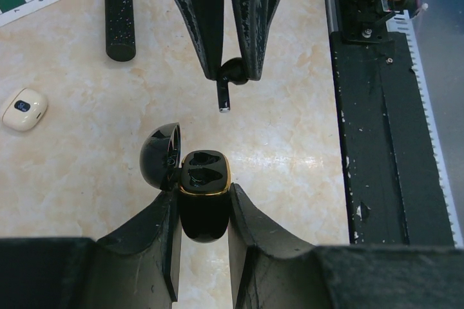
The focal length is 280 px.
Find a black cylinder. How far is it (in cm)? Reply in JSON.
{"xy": [118, 24], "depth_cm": 36.8}
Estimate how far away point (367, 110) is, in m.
0.378
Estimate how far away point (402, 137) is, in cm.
36.3
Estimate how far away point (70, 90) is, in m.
0.369
